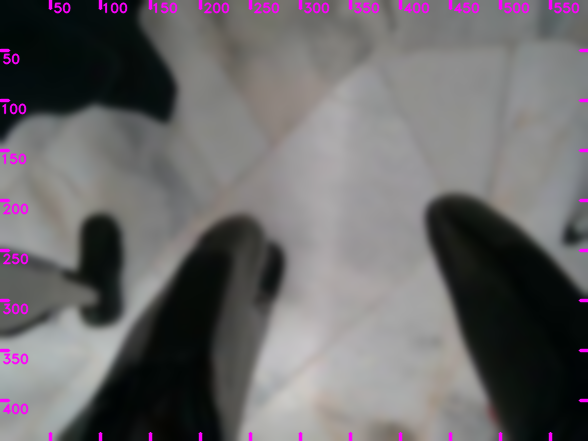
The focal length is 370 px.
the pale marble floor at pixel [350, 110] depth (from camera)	24.7 inches
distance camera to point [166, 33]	24.4 inches
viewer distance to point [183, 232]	25.6 inches
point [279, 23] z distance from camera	24.3 inches
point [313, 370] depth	26.2 inches
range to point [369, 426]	26.9 inches
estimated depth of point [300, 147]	24.9 inches
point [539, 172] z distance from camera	25.2 inches
